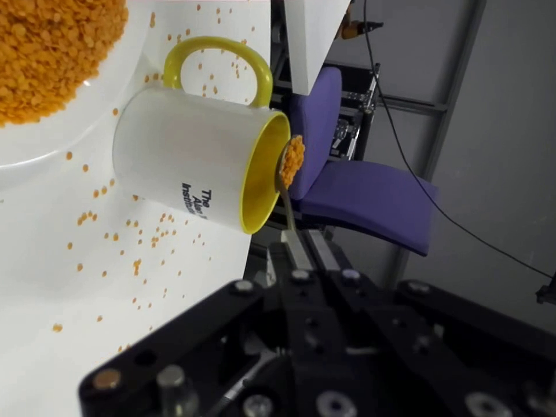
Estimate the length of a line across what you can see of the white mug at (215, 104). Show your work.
True size ≈ 10.8 cm
Edges: (181, 209), (237, 42)
Apparent size = √((237 - 181)² + (209 - 42)²) = 176 px
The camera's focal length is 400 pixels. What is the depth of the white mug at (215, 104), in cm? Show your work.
Distance from the camera = focal length × true size / apparent size = 400 × 10.8 / 176 = 24.5 cm
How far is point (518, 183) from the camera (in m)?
2.466
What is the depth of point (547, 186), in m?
2.415
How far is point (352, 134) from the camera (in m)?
1.920
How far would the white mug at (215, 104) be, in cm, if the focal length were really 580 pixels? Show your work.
Distance from the camera = focal length × true size / apparent size = 580 × 10.8 / 176 = 35.6 cm
